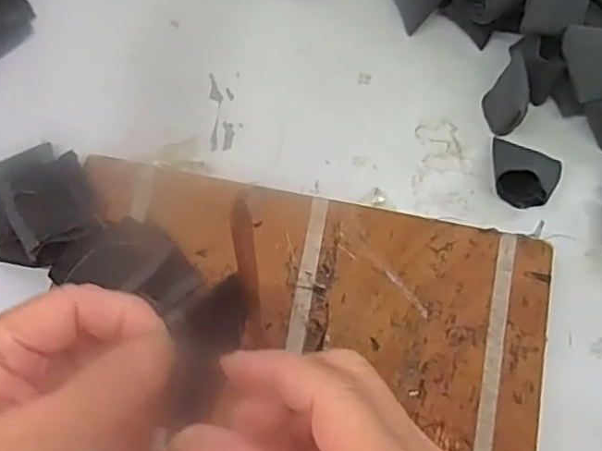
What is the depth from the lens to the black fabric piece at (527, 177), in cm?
37.4
